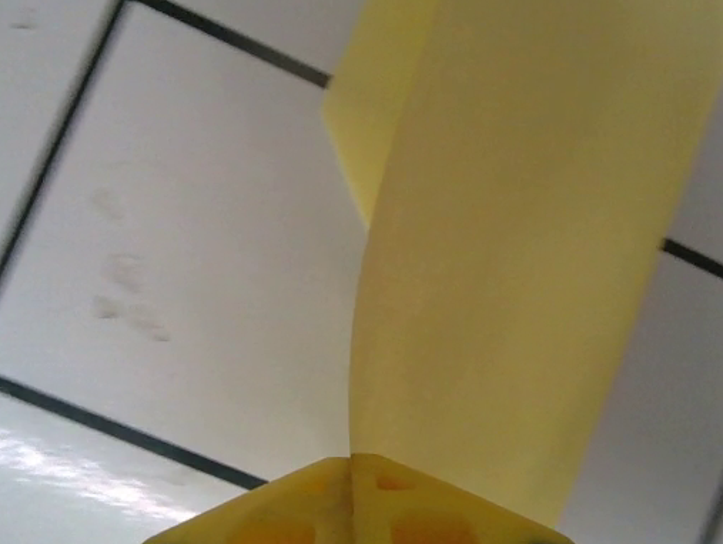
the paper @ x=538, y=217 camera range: 5.9 inches
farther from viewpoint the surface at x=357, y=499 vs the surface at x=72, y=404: the surface at x=72, y=404
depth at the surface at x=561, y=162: 5.9 inches
